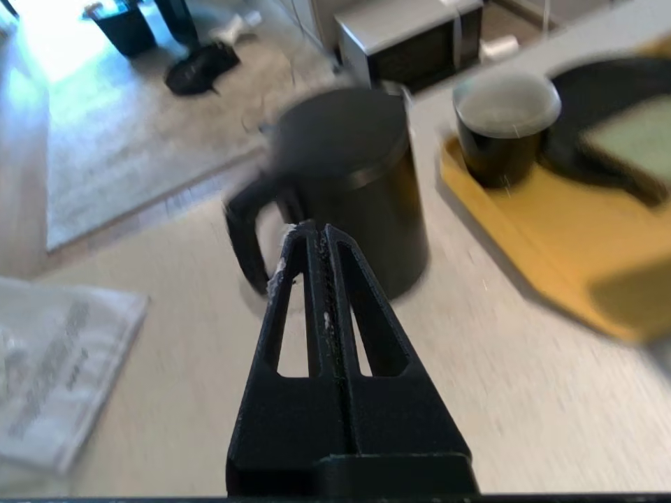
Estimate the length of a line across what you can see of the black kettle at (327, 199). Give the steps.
Physical size ≈ 16.5 cm
Edge pixels: (225, 216), (417, 185)
Size in pixels = √((417 - 225)² + (216 - 185)²) = 194 px
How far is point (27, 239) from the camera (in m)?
2.205
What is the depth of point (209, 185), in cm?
204.4
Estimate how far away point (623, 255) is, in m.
0.436
